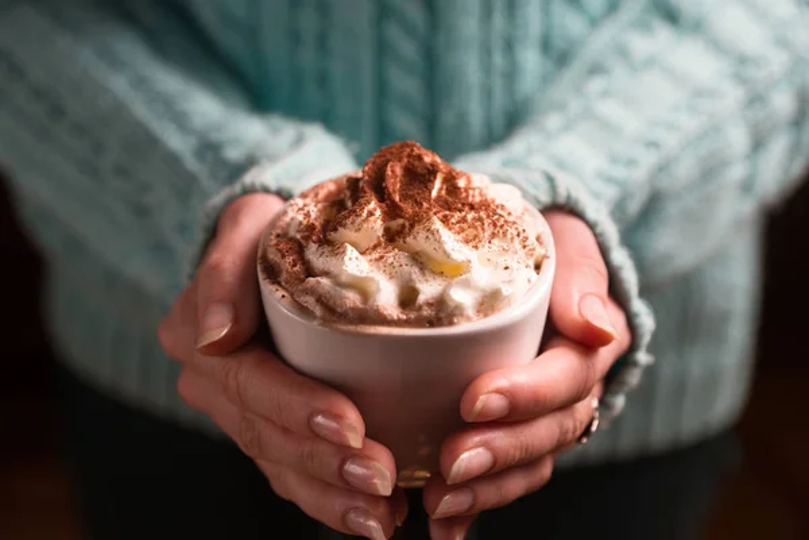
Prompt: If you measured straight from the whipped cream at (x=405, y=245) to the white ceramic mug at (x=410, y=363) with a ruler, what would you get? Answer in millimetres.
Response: 46 millimetres

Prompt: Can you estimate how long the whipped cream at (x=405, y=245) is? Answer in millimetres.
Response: 97 millimetres

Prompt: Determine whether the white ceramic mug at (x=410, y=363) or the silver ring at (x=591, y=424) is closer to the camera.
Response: the white ceramic mug

